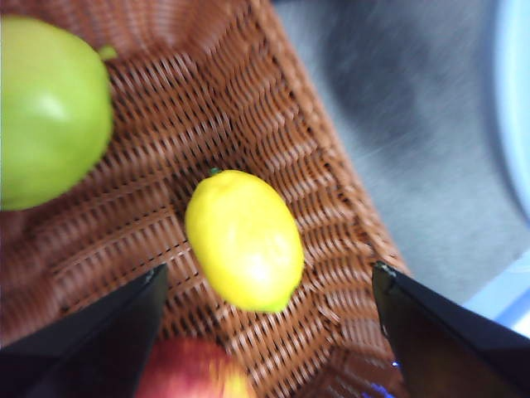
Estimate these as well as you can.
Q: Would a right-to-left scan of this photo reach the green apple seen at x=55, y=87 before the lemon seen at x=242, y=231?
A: No.
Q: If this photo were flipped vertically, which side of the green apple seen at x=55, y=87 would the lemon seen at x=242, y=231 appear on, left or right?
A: Right.
